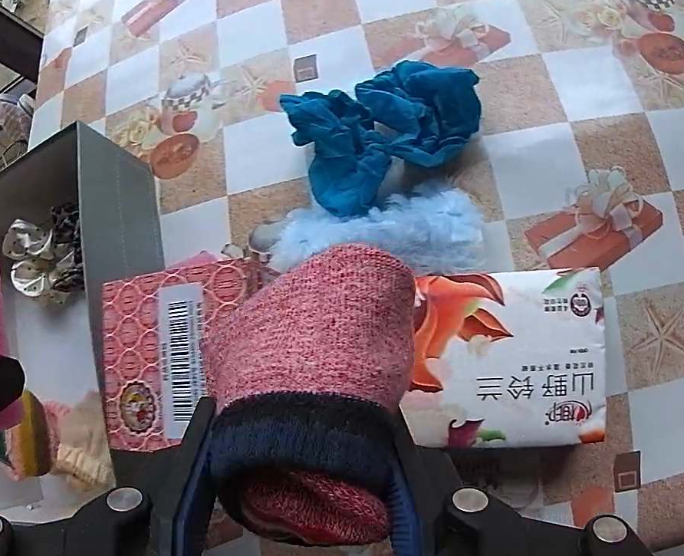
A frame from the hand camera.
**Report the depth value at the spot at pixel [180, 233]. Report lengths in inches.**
~14.5 in

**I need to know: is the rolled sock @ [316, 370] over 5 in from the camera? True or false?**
false

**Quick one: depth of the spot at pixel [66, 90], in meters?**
~0.437 m

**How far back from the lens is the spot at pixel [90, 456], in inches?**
~12.1 in

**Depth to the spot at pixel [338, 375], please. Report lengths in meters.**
~0.093 m

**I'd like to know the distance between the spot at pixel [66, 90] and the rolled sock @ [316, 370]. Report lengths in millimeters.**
~512 mm

